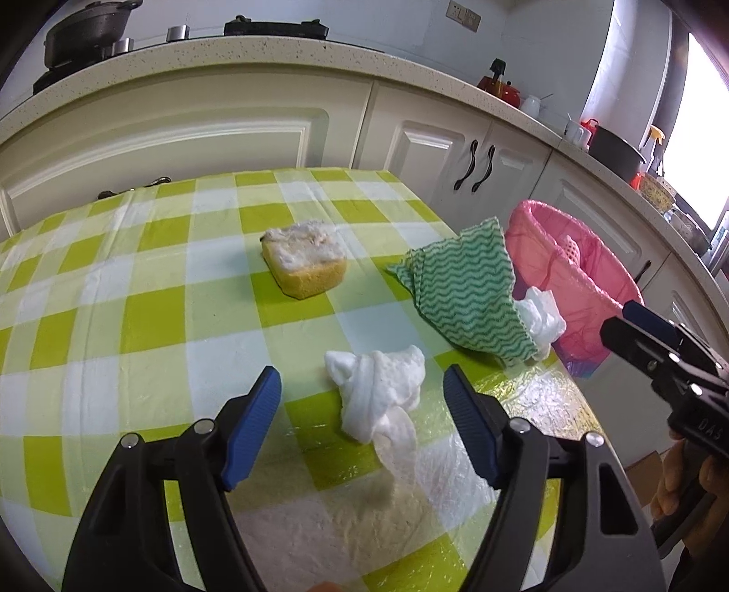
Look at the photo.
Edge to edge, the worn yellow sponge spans 6.1 centimetres.
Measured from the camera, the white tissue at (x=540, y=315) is 19.7 centimetres away.
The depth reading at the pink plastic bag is 21.6 centimetres.
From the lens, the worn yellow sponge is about 21.0 centimetres away.
